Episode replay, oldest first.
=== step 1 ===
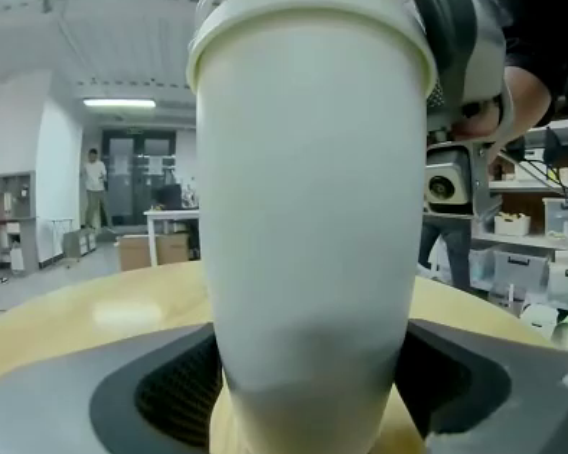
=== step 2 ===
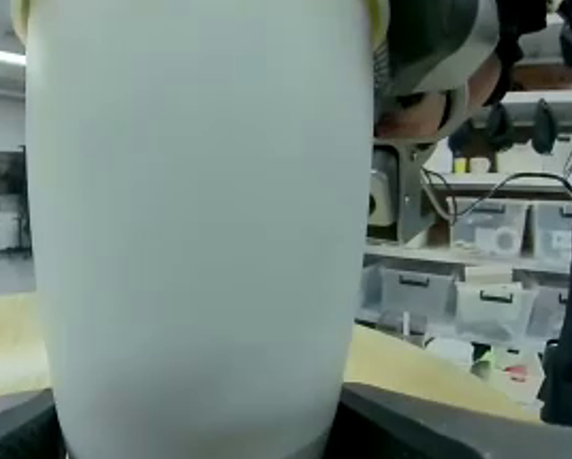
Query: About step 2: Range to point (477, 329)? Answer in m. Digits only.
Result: 1.74
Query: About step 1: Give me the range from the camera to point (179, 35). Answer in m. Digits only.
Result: 1.99
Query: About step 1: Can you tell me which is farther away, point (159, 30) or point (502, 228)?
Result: point (159, 30)
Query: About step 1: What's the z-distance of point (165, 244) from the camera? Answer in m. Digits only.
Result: 2.17
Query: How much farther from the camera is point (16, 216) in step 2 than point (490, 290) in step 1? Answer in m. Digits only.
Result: 2.56
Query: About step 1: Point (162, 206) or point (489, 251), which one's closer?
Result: point (489, 251)
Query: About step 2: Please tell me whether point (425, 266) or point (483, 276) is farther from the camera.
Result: point (425, 266)
